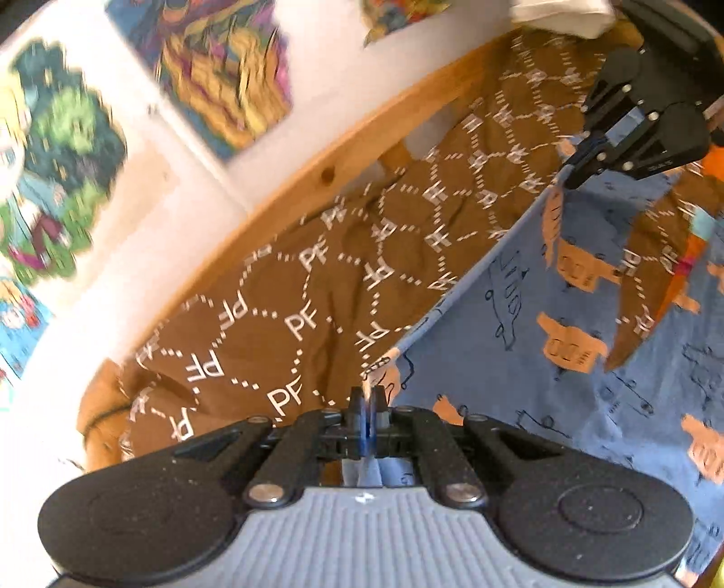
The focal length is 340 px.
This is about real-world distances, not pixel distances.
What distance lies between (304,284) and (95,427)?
0.332 metres

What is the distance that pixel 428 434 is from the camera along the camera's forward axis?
87mm

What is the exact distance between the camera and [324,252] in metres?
0.346

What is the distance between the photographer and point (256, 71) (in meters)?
0.355

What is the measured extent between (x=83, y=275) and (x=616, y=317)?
63.4 centimetres

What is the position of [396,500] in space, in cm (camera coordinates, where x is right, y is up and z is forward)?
(0.6, -3.6, 5.8)

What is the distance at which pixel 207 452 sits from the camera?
75 millimetres

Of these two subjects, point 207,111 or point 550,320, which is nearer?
point 550,320

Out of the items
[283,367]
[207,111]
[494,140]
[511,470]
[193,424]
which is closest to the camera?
[511,470]

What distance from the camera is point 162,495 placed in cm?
5.1

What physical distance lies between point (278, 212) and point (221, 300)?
0.478ft

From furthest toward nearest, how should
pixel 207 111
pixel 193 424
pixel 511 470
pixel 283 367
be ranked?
pixel 207 111 > pixel 283 367 > pixel 193 424 > pixel 511 470

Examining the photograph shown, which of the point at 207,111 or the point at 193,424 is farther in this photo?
the point at 207,111

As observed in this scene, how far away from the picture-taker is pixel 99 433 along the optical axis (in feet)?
0.992

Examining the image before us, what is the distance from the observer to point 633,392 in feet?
0.739

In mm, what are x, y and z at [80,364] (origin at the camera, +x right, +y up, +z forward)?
(-432, -76, 367)

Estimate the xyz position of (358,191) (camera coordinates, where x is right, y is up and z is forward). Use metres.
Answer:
(-0.011, 0.164, 0.429)

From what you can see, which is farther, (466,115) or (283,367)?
(466,115)

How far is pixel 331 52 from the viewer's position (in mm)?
393

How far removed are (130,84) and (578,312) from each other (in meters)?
0.583

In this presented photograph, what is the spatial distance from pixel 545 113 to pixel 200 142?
0.508 m

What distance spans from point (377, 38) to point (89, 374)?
0.703 meters

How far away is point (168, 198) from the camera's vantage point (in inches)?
14.55
